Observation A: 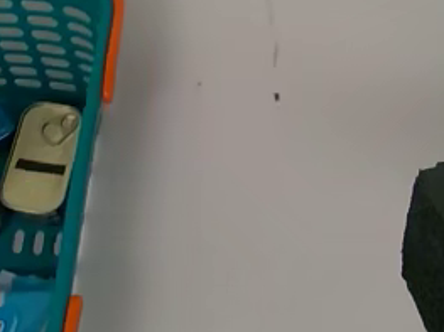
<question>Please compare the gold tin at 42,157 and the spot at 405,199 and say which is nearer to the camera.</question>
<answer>spot at 405,199</answer>
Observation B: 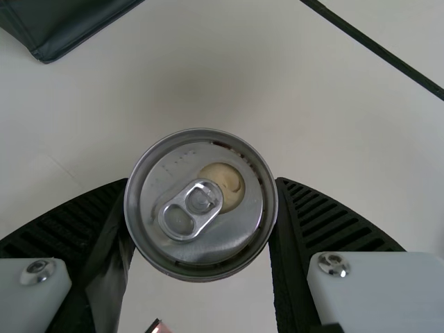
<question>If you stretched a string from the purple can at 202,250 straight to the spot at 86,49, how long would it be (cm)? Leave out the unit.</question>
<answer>27.8</answer>
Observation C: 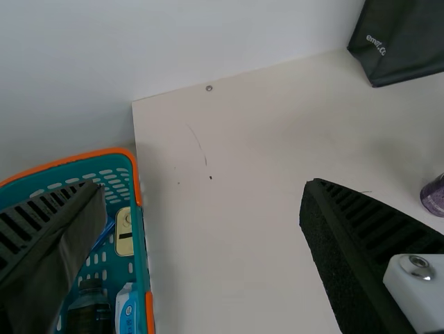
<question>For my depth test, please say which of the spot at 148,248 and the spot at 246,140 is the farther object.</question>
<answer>spot at 246,140</answer>
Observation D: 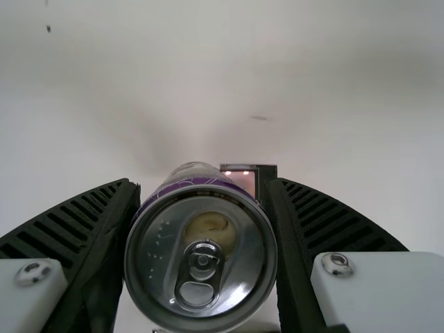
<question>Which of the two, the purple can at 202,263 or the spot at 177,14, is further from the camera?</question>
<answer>spot at 177,14</answer>
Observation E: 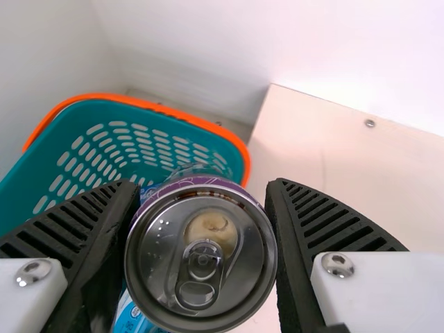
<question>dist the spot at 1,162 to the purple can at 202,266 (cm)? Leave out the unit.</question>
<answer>43.3</answer>
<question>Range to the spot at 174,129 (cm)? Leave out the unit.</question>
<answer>39.2</answer>
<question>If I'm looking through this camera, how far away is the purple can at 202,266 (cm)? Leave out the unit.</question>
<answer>9.4</answer>
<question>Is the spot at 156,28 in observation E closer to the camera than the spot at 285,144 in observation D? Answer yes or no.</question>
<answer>No</answer>
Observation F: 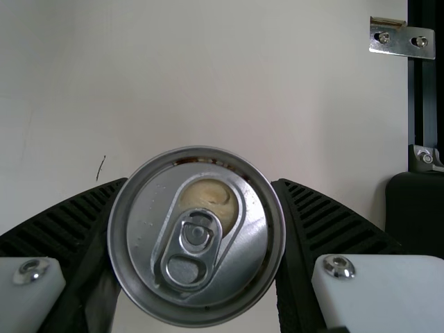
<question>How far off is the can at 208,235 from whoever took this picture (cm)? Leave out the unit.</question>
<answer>9.2</answer>
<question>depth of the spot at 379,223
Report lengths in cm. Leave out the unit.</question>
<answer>24.2</answer>
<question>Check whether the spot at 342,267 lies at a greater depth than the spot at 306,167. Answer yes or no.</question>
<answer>No</answer>
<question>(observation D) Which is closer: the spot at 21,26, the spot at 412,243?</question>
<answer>spot at 21,26</answer>
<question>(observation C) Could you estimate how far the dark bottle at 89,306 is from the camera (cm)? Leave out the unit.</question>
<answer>47.3</answer>
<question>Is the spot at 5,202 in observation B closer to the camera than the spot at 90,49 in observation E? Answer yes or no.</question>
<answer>Yes</answer>
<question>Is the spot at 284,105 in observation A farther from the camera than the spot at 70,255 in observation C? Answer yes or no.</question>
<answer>Yes</answer>
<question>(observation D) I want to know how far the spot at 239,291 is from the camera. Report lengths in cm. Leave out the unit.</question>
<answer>10.0</answer>
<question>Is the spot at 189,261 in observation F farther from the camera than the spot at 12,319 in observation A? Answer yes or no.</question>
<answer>No</answer>
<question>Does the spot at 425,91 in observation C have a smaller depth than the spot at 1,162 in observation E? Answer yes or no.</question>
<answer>No</answer>
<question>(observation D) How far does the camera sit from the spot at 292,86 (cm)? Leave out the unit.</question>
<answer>34.1</answer>
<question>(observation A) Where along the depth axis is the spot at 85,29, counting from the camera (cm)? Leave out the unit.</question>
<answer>52.6</answer>
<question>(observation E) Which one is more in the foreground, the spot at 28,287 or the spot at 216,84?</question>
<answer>spot at 28,287</answer>
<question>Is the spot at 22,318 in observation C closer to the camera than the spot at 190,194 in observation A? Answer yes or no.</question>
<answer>Yes</answer>
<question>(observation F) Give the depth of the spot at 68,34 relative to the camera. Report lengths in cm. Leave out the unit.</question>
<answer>24.9</answer>
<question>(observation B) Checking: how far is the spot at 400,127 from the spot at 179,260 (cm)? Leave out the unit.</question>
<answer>31.6</answer>
